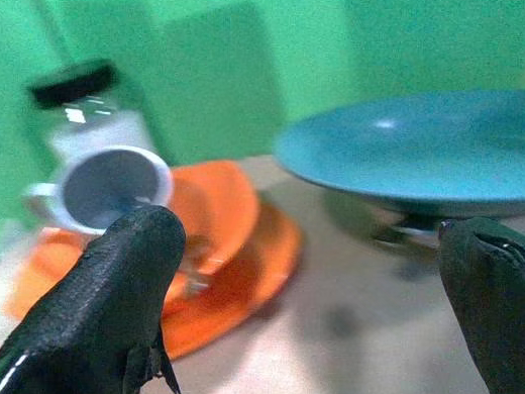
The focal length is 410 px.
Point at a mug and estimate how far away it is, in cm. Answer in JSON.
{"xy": [106, 182], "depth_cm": 29.9}
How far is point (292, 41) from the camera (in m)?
0.40
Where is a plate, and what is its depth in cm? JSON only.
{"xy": [261, 268], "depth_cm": 28.6}
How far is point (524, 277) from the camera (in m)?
0.07
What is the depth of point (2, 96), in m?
0.42
